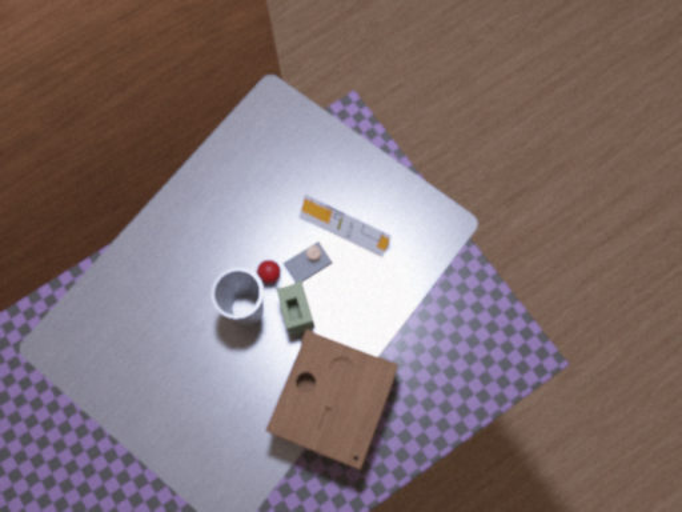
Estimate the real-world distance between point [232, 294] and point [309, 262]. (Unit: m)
0.13
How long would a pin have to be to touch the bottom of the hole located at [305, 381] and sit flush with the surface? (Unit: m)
0.03
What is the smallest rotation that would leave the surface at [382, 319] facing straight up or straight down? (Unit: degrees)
0
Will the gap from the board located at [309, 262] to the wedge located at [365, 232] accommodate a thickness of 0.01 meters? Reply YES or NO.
YES
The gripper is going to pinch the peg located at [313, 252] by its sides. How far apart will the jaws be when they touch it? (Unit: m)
0.02
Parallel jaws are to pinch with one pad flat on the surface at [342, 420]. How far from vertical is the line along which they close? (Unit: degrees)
0
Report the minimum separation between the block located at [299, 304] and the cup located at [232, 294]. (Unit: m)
0.02
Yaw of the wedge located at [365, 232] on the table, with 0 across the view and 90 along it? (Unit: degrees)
27
